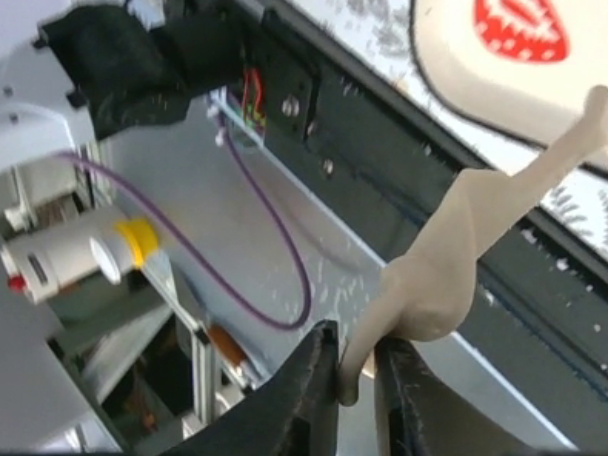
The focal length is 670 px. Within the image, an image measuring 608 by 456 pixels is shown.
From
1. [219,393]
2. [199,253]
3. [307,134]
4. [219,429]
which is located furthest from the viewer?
[219,393]

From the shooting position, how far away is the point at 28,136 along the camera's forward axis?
0.450m

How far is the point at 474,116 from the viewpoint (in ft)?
1.266

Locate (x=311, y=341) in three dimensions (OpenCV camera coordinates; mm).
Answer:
(2, 21, 123)

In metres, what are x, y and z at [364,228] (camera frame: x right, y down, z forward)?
(0.049, 0.001, 0.529)

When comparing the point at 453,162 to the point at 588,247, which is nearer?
the point at 588,247

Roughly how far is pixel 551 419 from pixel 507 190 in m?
0.353

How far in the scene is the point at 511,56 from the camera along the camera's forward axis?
0.350m

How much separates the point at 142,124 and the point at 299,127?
0.119 metres

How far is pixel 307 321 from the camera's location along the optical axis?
68.1 centimetres

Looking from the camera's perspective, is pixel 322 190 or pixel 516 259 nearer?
pixel 516 259

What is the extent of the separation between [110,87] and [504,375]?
1.110ft

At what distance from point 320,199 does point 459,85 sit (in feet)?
0.646

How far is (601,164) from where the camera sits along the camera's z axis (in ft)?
1.099

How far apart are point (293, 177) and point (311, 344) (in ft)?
1.536

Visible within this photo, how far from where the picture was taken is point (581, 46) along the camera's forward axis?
31.6cm

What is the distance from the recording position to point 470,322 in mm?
473

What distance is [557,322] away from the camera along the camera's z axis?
410mm

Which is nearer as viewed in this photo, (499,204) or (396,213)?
(499,204)

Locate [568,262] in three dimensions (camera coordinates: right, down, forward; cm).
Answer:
(15.8, 2.1, 38.4)

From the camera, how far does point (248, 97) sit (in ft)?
1.879

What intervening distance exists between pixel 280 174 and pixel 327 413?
18.97 inches

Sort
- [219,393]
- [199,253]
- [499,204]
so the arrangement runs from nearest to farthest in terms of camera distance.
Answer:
[499,204] < [199,253] < [219,393]
